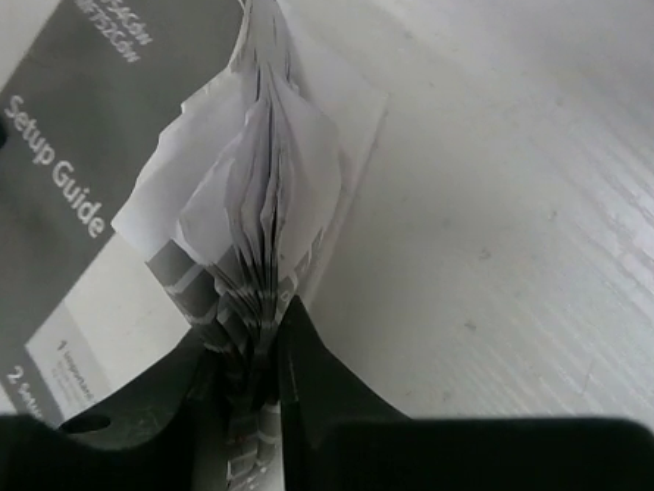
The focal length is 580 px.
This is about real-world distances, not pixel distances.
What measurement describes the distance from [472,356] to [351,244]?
1.79 inches

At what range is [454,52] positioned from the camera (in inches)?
6.37

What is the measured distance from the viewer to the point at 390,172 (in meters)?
0.17

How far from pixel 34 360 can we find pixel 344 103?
0.496 ft

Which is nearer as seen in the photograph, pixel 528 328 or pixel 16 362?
pixel 528 328

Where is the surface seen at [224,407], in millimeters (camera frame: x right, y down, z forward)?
(-19, 30, 108)

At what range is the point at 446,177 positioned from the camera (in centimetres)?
16.3

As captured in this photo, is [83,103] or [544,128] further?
[83,103]

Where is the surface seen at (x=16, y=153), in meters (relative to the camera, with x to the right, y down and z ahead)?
(-0.121, -0.036, 0.216)

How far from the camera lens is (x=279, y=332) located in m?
0.12

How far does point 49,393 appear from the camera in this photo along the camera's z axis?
212mm

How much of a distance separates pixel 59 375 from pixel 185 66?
0.12 meters

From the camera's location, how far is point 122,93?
199mm

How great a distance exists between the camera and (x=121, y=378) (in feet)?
0.66

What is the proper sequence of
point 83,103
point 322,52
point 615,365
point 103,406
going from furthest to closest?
point 83,103 → point 322,52 → point 615,365 → point 103,406

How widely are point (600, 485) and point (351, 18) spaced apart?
16.1 cm

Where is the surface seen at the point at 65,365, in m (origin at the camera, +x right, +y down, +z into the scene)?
(-0.097, 0.045, 0.209)

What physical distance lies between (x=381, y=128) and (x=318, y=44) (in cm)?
3.3

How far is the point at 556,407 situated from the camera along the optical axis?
15.4cm

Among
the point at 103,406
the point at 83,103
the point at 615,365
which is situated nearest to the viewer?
the point at 103,406

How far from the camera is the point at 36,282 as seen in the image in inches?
8.36

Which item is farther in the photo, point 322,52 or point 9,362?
point 9,362

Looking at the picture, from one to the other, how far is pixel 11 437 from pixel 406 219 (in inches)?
5.58
